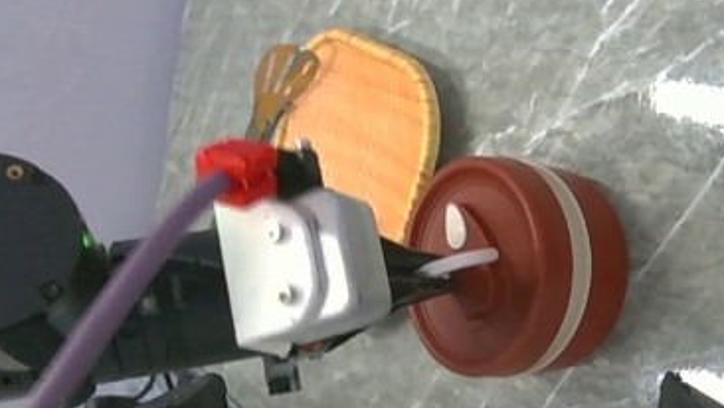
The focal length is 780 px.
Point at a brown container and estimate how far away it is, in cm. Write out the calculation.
Location: (537, 311)
Edges: (518, 161), (518, 373)
Span in pixels = 373 - 161 = 212 px
True span ~ 10.6 cm
Distance = focal length * true span / span in pixels = 780 * 10.6 / 212 = 39.0 cm
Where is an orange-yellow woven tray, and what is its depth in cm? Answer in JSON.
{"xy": [368, 115], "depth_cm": 57.1}
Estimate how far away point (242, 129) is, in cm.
74.1
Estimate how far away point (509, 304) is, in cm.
38.3
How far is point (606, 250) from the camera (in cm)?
39.3
